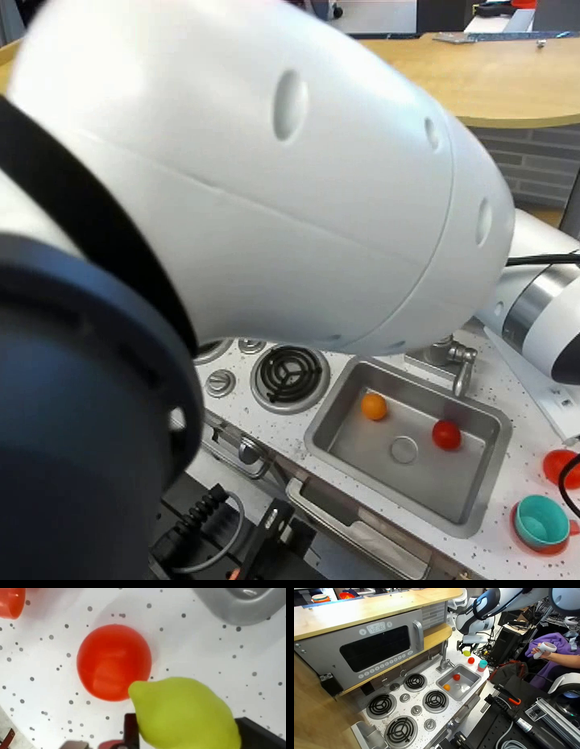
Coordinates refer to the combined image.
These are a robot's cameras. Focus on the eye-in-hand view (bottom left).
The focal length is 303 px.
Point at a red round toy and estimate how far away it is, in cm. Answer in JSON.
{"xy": [114, 662], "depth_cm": 17.2}
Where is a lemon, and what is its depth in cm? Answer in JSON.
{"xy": [184, 719], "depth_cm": 14.2}
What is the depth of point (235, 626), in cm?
19.6
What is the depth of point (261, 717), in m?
0.217
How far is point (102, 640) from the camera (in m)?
0.171
